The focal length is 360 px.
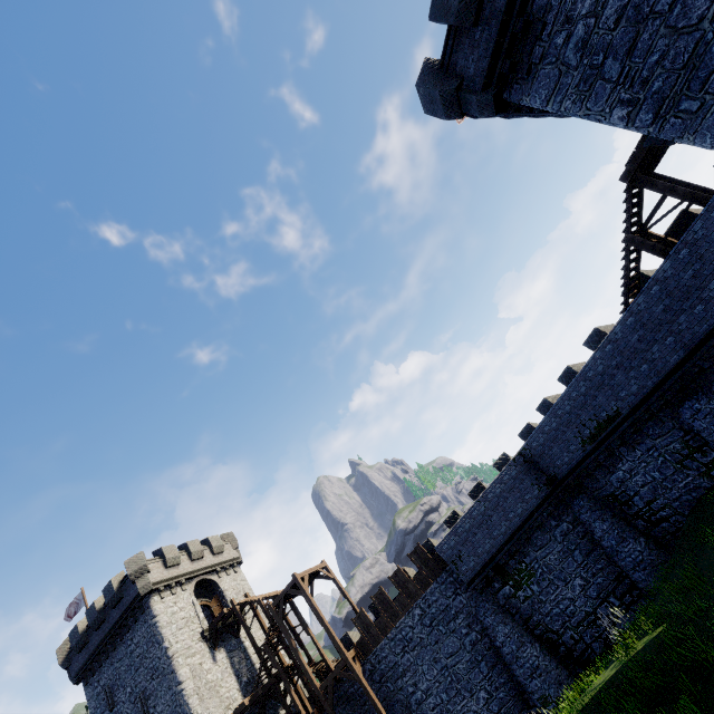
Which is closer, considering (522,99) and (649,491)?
(522,99)

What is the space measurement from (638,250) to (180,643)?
3835cm

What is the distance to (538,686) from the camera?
1791cm

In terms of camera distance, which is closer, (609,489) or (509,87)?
(509,87)

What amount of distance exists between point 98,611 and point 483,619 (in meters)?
30.0

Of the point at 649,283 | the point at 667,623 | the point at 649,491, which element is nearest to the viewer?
the point at 667,623

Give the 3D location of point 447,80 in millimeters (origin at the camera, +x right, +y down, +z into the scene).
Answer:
(3331, -10115, 13078)

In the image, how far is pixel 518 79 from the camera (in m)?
12.0

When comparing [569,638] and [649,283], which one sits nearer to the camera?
[649,283]

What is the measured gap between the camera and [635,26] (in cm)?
955

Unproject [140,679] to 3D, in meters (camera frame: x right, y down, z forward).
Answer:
(-16.13, 24.00, 26.53)

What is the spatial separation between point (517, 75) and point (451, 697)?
100 feet

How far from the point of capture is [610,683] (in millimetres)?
10992

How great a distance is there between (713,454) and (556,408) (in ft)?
19.8

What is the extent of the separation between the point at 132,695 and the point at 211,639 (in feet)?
19.6

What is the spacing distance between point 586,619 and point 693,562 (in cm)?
893

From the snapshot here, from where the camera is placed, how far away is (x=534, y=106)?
12.2m

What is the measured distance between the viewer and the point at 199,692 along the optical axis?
81.9ft

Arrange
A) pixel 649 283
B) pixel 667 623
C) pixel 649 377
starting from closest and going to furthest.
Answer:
pixel 667 623
pixel 649 283
pixel 649 377

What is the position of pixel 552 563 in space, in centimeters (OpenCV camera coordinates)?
(1106, 1169, 2017)

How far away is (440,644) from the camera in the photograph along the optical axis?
71.0ft

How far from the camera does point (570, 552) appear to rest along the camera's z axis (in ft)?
65.4

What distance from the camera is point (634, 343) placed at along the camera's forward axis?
15039 millimetres
